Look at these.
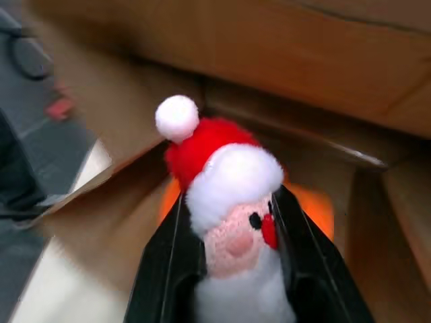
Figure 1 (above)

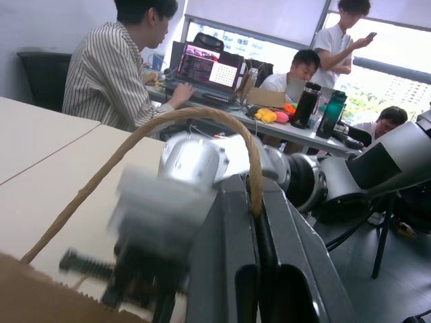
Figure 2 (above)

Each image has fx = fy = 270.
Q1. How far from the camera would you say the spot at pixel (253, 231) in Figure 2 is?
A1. 6.3 cm.

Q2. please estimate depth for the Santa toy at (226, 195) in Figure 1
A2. 6.8 cm.

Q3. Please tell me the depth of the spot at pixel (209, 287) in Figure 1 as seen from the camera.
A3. 6.2 cm.

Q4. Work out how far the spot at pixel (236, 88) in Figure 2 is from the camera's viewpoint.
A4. 145.9 cm.

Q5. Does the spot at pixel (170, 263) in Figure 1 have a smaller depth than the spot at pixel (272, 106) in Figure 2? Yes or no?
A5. Yes.

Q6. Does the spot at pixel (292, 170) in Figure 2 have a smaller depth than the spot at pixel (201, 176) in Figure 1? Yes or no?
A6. No.

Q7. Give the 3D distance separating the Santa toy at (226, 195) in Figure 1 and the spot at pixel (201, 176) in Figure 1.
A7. 1.1 cm.

